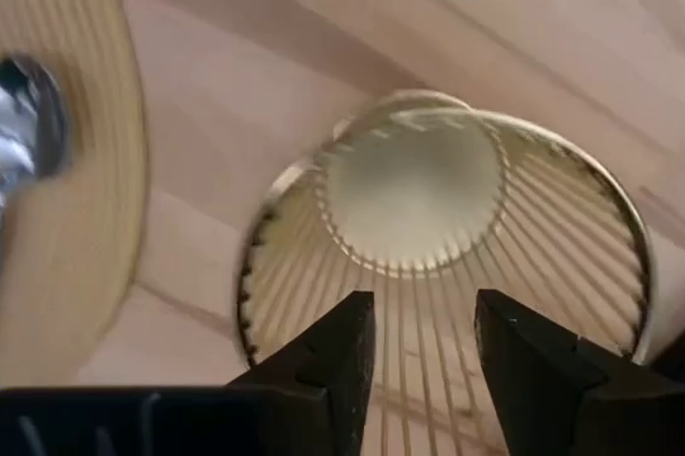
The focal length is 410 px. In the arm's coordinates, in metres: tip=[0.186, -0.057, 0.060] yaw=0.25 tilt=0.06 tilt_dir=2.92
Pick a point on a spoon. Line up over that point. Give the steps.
Spoon: at (29, 151)
Going straight down, the gripper lands at: (423, 218)
Error right in the picture ~ -0.149 m
Error up in the picture ~ 0.031 m
Picture right, in the arm's axes = (cos(yaw), sin(yaw)) = (cos(0.25), sin(0.25)) = (0.969, 0.247)
Picture up, in the arm's axes = (-sin(yaw), cos(yaw)) = (-0.247, 0.969)
Move = error right * picture right + error up * picture up = -0.149 * (0.969, 0.247) + 0.031 * (-0.247, 0.969) = (-0.152, -0.007) m
Target = tip + move = (0.186, -0.057) + (-0.152, -0.007) = (0.034, -0.064) m
Length of the move = sqrt((-0.152)**2 + (-0.007)**2) = 0.152 m
Lined up before the move (within 0.02 m)? 0.152 >= 0.02, so no
